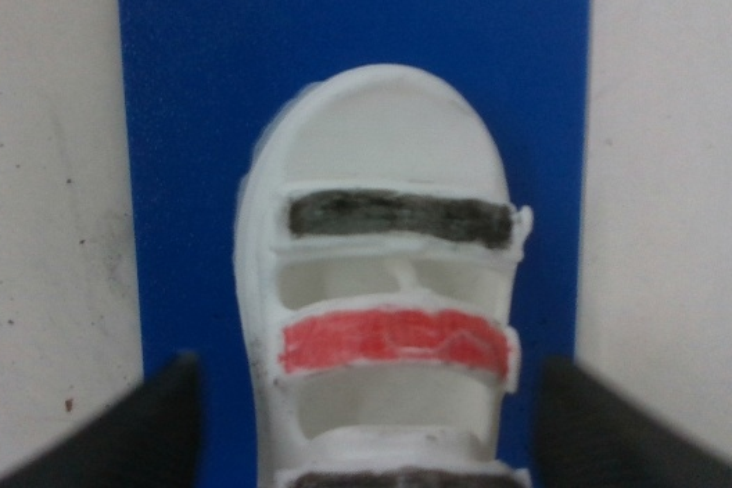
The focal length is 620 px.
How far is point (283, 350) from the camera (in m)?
0.108
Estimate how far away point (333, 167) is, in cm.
11.8
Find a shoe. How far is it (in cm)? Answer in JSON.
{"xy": [381, 226], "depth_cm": 11.0}
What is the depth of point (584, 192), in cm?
14.0
